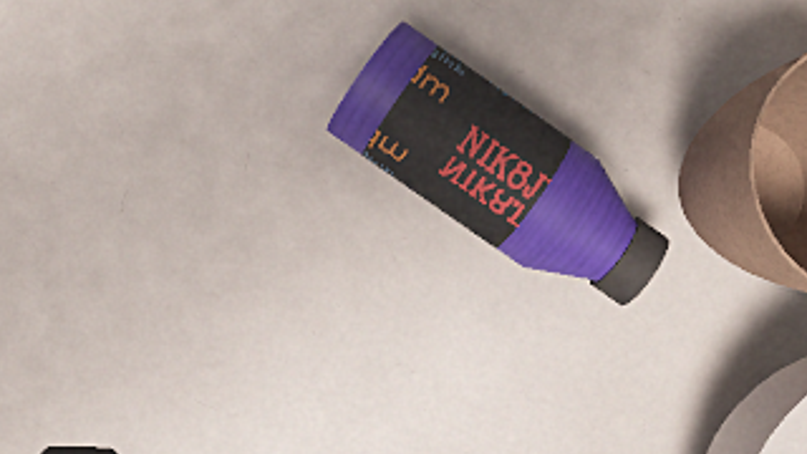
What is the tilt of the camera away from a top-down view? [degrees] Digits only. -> 2
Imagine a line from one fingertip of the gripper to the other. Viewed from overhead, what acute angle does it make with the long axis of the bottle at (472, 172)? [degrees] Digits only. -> 34
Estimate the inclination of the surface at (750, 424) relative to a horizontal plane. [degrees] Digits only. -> 85
